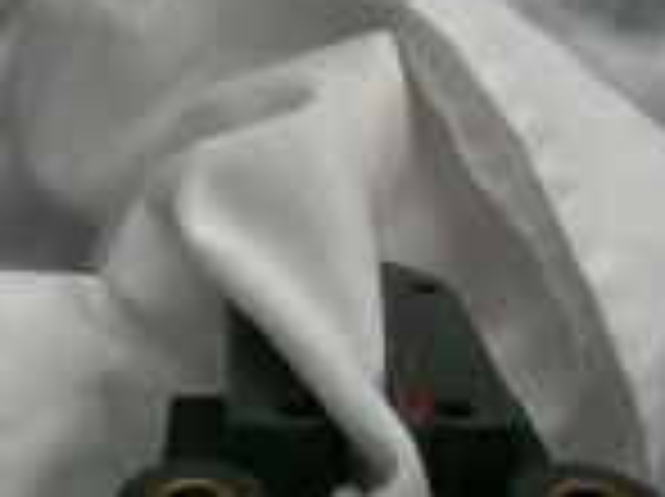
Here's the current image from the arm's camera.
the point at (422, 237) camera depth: 13 centimetres
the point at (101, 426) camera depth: 11 centimetres
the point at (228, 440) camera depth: 8 centimetres
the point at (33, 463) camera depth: 10 centimetres
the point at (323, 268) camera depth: 9 centimetres
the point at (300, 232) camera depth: 10 centimetres
